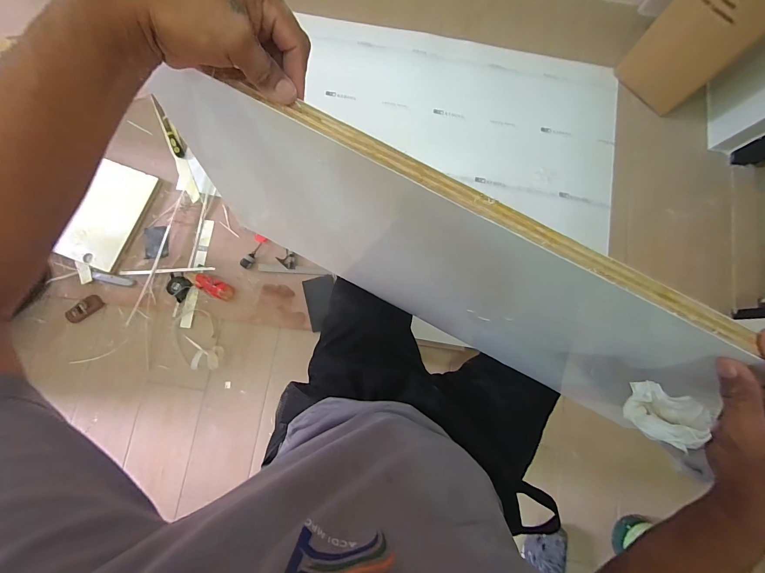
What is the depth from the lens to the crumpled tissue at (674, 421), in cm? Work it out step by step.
Edge pixels: (626, 400), (711, 435)
Real span across the line of sight ≈ 8.7 cm
Span in pixels = √((711 − 626)² + (435 − 400)²) = 92 px
Focal length ≈ 320 px
Distance from the camera = focal length × real span ÷ span in pixels = 320 × 8.7 ÷ 92 = 30.3 cm
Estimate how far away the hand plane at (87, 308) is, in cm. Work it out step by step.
Edge pixels: (67, 320), (100, 297)
Real span across the line of sight ≈ 13.8 cm
Span in pixels = √((100 − 67)² + (320 − 297)²) = 40 px
Distance from the camera = focal length × real span ÷ span in pixels = 320 × 13.8 ÷ 40 = 110.4 cm
